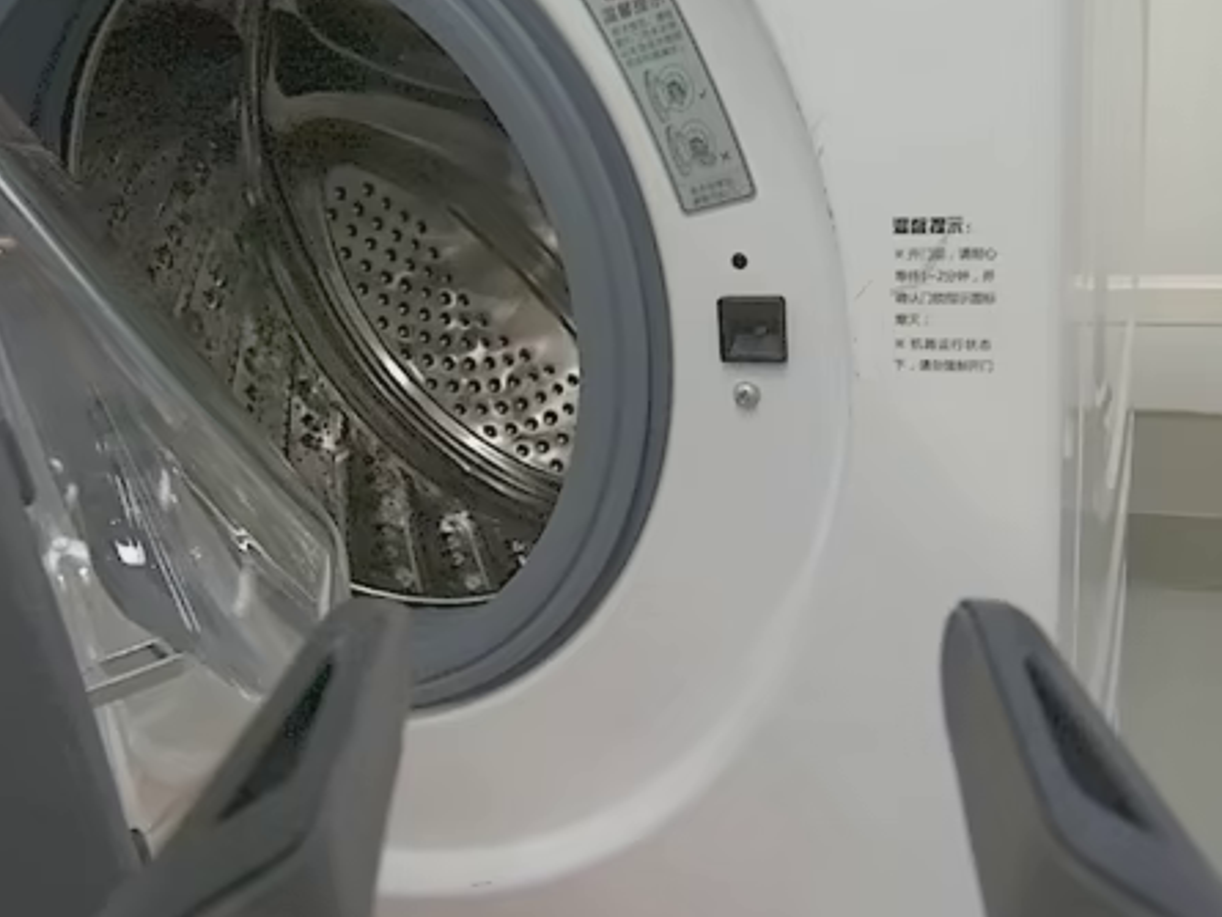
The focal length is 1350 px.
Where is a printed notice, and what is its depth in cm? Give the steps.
Location: (946, 262)
Endpoints: (946, 215), (946, 374)
Size in the image = 374 - 215 = 159 px
Actual size ≈ 4.6 cm
Depth = focal length × actual size / size in the image = 1350 × 4.6 / 159 = 39.1 cm
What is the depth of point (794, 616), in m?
0.460
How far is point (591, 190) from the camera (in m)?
0.435
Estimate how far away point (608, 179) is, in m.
0.432
